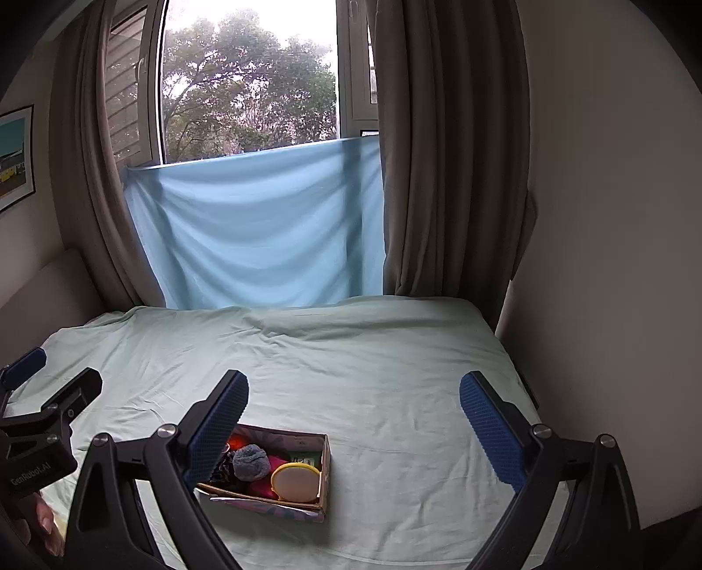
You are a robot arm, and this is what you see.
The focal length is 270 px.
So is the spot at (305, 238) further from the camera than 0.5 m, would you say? Yes
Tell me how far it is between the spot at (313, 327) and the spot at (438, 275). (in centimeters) 49.7 cm
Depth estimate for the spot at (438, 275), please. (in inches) Around 38.7 in.
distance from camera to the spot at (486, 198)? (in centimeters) It's about 81.5 cm away.
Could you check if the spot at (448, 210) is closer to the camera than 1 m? Yes
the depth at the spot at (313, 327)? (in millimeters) Close to 869 mm.
